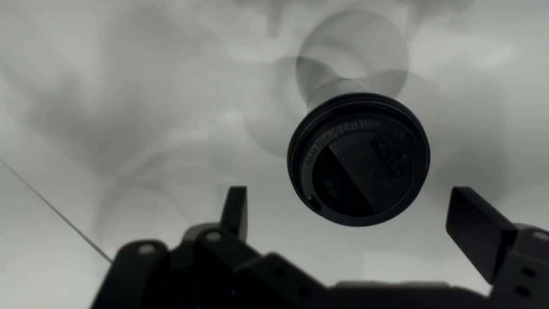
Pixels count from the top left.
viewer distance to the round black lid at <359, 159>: 20.1 cm
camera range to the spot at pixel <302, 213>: 33.5 cm
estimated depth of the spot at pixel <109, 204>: 33.7 cm
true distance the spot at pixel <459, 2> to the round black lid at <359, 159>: 14.5 cm
